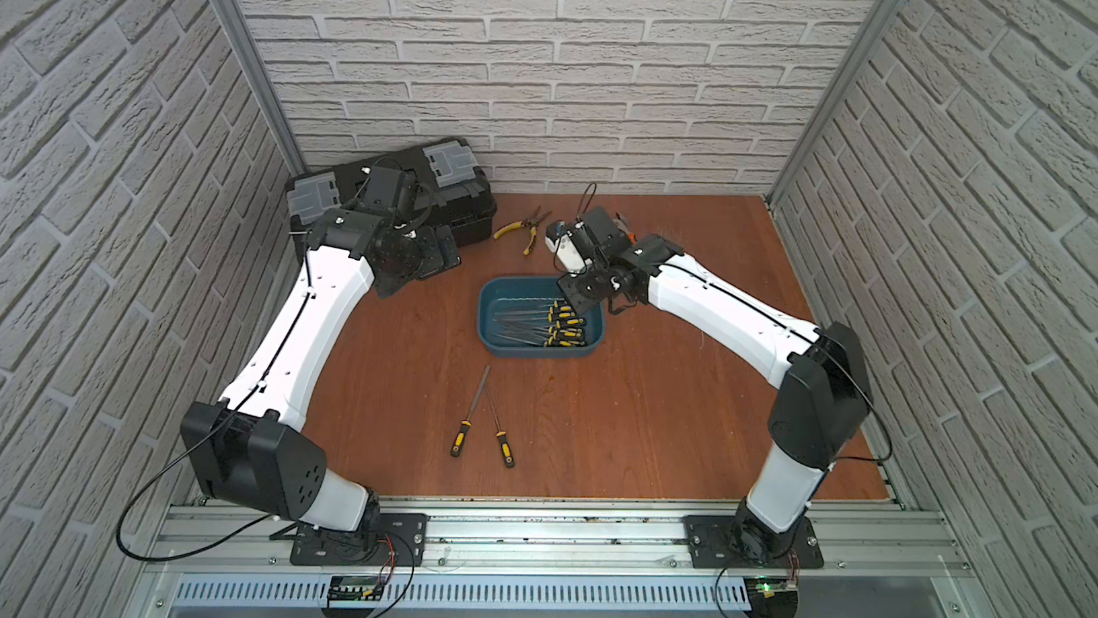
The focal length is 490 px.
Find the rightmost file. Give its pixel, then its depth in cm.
(559, 327), 98.1 cm
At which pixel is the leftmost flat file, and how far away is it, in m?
(458, 443), 0.838 m
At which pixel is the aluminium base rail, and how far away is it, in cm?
(502, 557), 74.4 cm
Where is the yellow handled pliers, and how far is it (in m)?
(533, 220), 1.169 m
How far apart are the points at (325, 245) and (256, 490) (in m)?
0.236
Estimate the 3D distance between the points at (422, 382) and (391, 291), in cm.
29.0
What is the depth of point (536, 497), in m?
0.814
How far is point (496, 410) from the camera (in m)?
0.885
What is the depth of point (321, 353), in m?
0.477
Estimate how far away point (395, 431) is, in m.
0.869
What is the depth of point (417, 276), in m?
0.702
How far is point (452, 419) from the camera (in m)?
0.879
